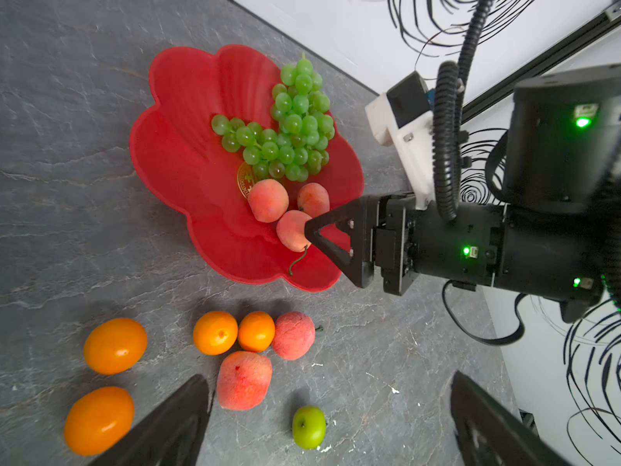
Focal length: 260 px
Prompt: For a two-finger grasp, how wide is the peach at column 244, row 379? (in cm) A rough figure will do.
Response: 4 cm

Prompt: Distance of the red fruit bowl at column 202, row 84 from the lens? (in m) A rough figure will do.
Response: 0.25 m

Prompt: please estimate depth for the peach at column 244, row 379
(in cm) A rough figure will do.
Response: 20 cm

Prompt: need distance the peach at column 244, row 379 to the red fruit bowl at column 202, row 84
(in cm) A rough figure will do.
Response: 25 cm

